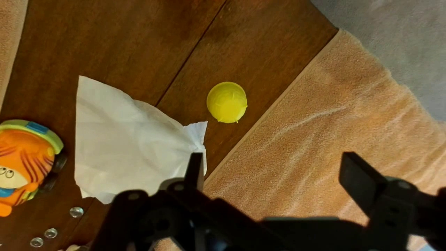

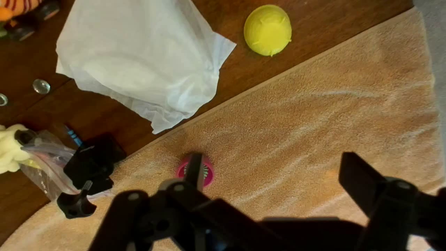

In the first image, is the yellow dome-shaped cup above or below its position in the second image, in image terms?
Below
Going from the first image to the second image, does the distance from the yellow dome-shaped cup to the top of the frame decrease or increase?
Decrease
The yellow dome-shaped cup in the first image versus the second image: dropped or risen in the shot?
Dropped
